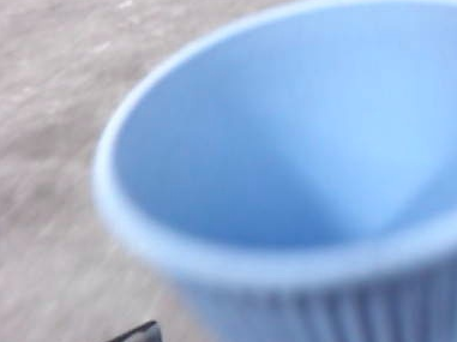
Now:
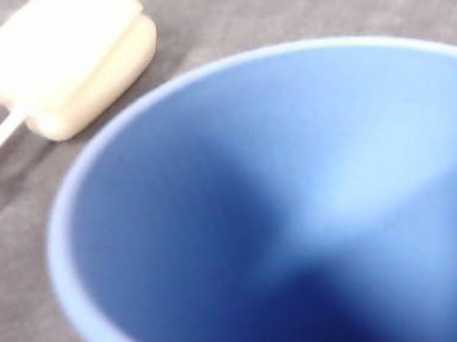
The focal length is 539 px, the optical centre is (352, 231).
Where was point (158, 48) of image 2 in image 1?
hidden
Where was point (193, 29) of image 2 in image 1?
hidden
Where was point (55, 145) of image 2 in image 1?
hidden
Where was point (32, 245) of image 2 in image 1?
hidden
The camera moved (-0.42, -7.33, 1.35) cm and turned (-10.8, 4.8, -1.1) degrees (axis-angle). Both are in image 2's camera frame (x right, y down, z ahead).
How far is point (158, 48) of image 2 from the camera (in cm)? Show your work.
Match in image 1: hidden, so can't triangulate
Depth by eye ≈ 30.7 cm
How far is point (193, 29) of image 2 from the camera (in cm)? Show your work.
Match in image 1: hidden, so can't triangulate
Depth by eye ≈ 31.4 cm
